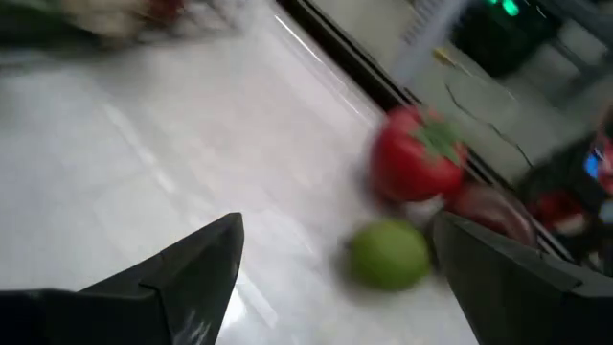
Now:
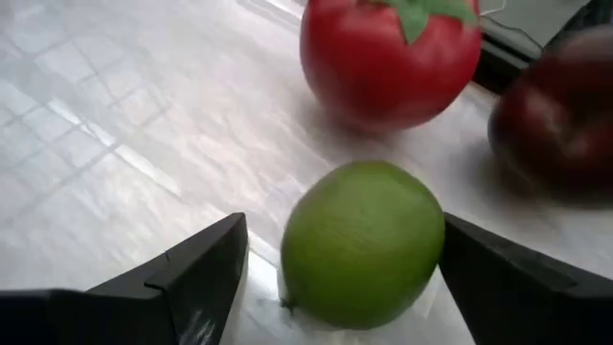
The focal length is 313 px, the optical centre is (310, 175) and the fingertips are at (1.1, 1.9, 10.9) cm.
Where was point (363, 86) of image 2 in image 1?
[398, 174]
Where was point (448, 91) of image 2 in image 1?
[437, 190]
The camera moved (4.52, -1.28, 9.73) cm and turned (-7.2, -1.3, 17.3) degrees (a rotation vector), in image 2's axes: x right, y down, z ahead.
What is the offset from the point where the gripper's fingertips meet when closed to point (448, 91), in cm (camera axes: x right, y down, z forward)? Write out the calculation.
Match in image 1: (437, 190)
Lens distortion: small
With the camera's turn undone = (437, 190) rotated by (7.2, 1.3, -17.3) degrees = (439, 111)
Disparity in y = 111 - 91 = 20 px
Pixels from centre = 111 - 175 = -64 px
Depth = (focal length × move down - pixels from centre × move ahead) / disparity = (313 × (-1.28) - (-64) × 9.73) / 20 = (-400.64 - (-622.72)) / 20 = 222.08 / 20 = 11.1 cm
Right of the camera = (x - centre x) × depth / focal length = (448 - 310) × 11.1 / 313 = 4.9 cm
Down from the camera = (y - centre y) × depth / focal length = (91 - 175) × 11.1 / 313 = -3.0 cm
Offset = (right, down, depth) - fingertips = (4.9, -3.0, 11.1) - (1.1, 1.9, 10.9) = (3.8, -4.9, 0.2) cm
Between the fingers? no
